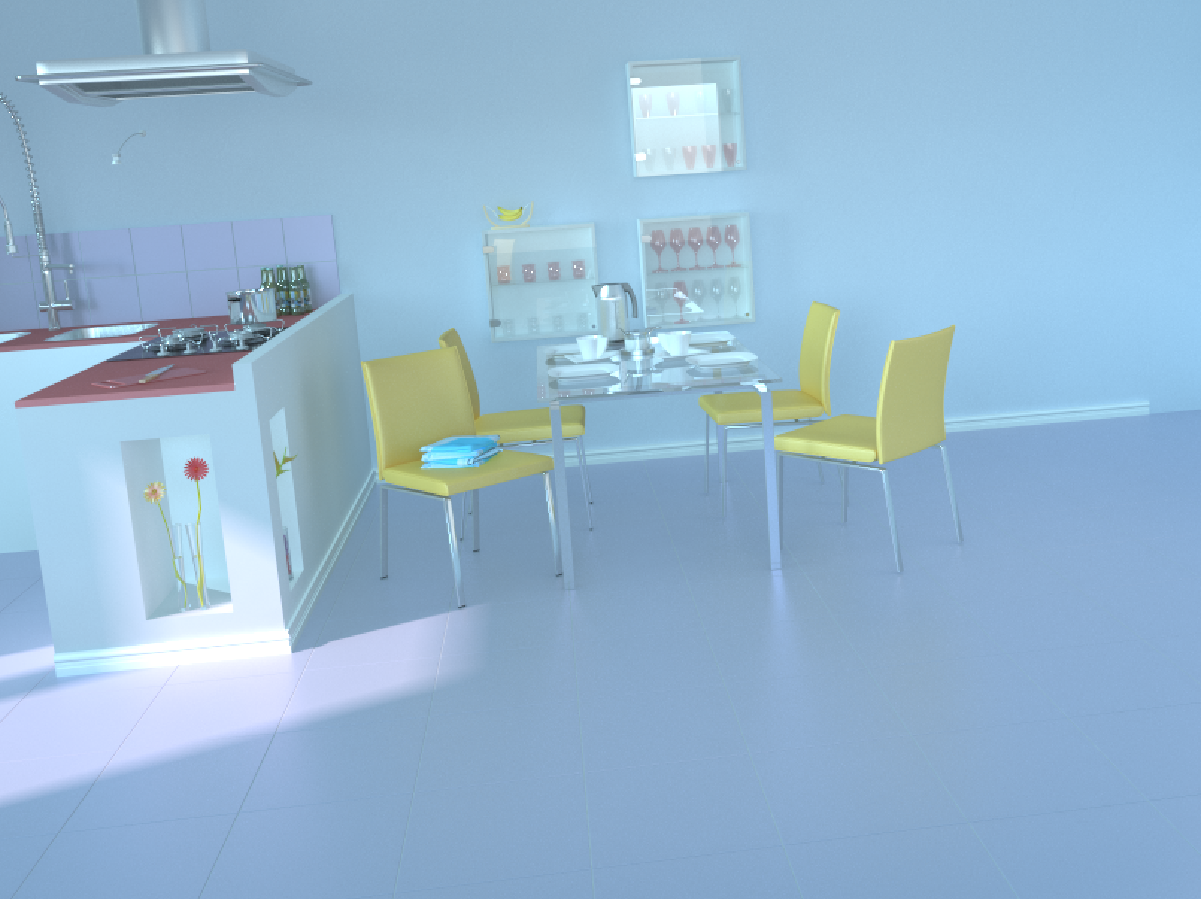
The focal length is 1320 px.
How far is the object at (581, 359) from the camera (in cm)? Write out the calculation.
Opposite edges: (557, 358), (617, 357)
Real span ≈ 20.5 cm
Span in the image = sqrt((617 - 557)^2 + (358 - 357)^2) = 60 px
Depth = focal length * real span / span in the image = 1320 * 20.5 / 60 = 451.0 cm
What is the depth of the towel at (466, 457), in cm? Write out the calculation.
Opposite edges: (422, 456), (502, 450)
Real span ≈ 24.9 cm
Span in the image = sqrt((502 - 422)^2 + (456 - 450)^2) = 80 px
Depth = focal length * real span / span in the image = 1320 * 24.9 / 80 = 410.9 cm
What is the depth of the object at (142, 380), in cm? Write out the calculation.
Opposite edges: (102, 388), (200, 369)
Real span ≈ 27.6 cm
Span in the image = sqrt((200 - 102)^2 + (388 - 369)^2) = 100 px
Depth = focal length * real span / span in the image = 1320 * 27.6 / 100 = 364.3 cm
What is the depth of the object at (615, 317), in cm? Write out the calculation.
Opposite edges: (615, 282), (615, 344)
Real span ≈ 23.1 cm
Span in the image = 344 - 282 = 62 px
Depth = focal length * real span / span in the image = 1320 * 23.1 / 62 = 491.8 cm
